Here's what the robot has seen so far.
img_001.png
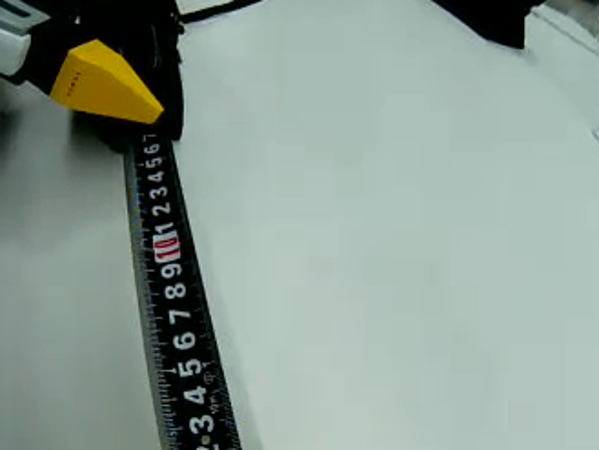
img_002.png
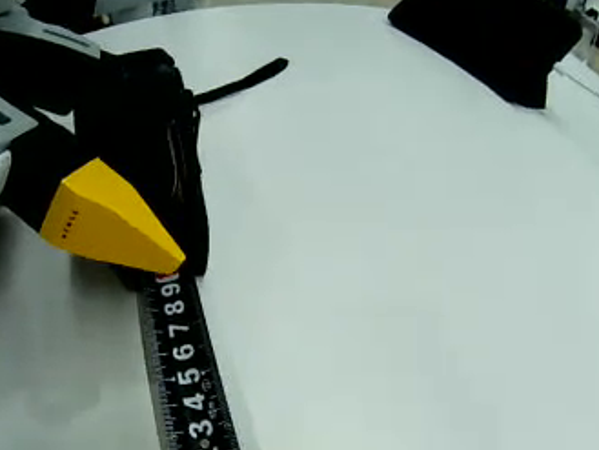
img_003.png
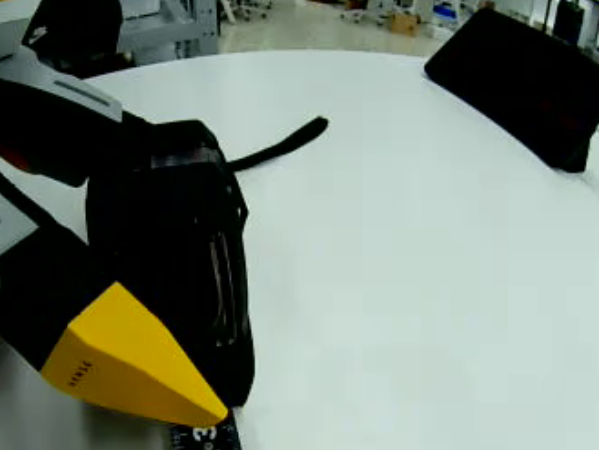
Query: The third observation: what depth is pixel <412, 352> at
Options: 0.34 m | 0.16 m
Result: 0.16 m
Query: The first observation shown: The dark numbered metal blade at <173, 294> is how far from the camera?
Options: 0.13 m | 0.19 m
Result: 0.13 m
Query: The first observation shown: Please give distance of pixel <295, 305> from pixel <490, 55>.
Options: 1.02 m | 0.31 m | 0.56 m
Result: 0.31 m
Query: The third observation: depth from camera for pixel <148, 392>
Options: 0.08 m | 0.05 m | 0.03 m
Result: 0.08 m
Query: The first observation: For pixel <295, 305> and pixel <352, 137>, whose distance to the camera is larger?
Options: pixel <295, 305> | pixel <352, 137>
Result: pixel <352, 137>
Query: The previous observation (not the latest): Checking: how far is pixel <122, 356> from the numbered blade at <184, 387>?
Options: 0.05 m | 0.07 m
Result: 0.05 m
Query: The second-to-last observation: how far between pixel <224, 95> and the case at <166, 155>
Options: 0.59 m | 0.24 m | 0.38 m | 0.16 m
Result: 0.16 m
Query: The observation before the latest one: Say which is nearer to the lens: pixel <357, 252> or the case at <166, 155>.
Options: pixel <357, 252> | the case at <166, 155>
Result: the case at <166, 155>
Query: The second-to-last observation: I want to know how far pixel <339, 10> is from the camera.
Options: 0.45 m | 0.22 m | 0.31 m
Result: 0.45 m
